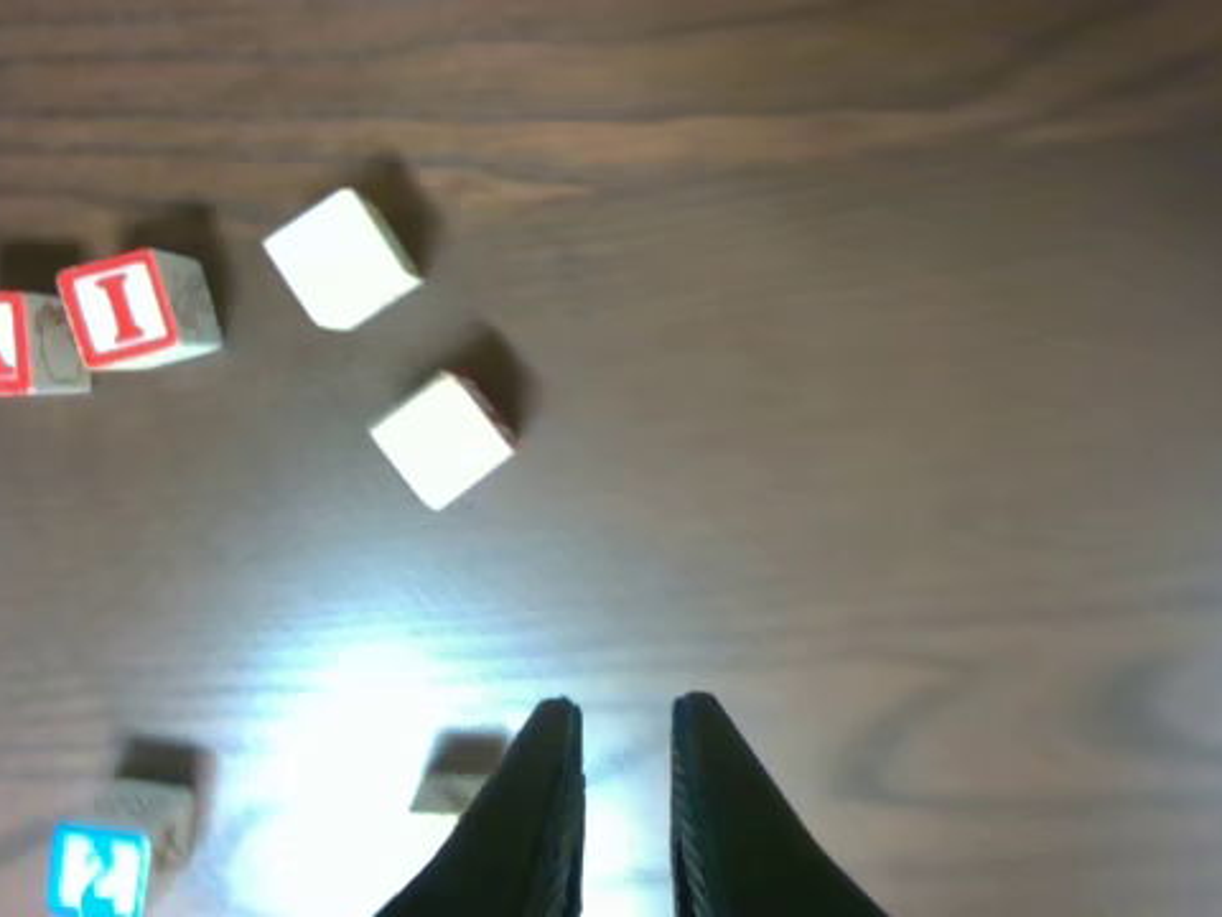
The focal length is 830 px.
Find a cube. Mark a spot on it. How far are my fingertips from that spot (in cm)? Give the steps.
Where the fingertips would meet: pixel (614, 758), depth ≈ 9.5 cm
Cube: pixel (337, 253), depth ≈ 24.1 cm
Ahead = object depth - fingertip depth = 24.1 - 9.5 = 14.6 cm
Right of the fingertips ≈ -8.1 cm
Down from the fingertips ≈ -9.4 cm
Total distance = √(ahead² + right² + down²) = √(14.6² + (-8.1)² + (-9.4)²) = 19.2 cm
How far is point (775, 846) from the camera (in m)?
0.064
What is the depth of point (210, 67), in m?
0.264
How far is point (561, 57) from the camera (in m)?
0.266
